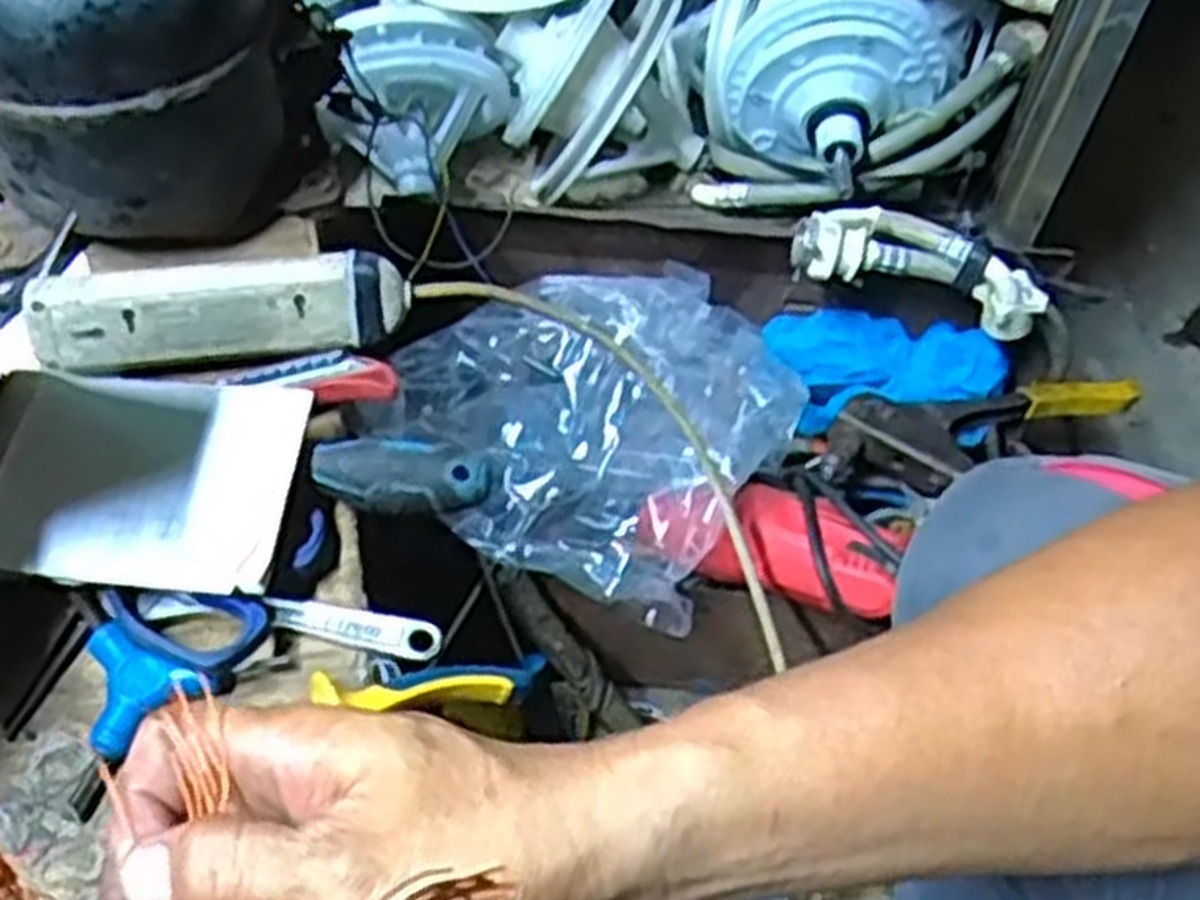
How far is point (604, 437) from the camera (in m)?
0.69
